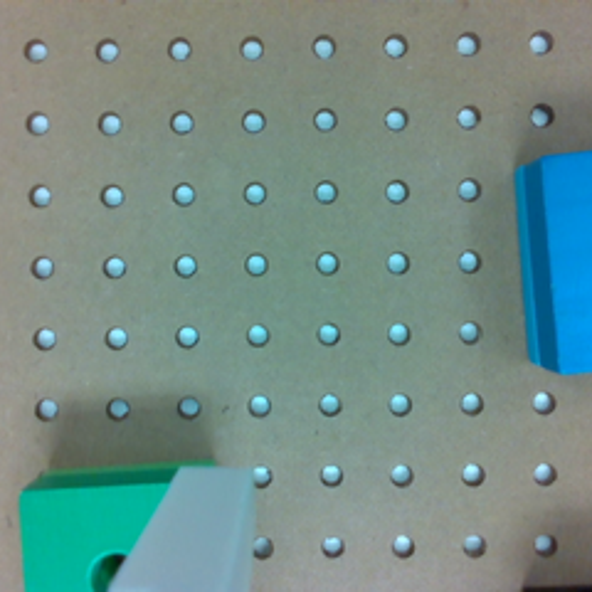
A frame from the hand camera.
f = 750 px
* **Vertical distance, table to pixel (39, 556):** 29 mm
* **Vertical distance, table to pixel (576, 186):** 29 mm
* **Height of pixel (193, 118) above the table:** 0 mm
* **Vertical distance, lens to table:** 268 mm
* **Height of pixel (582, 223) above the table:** 29 mm
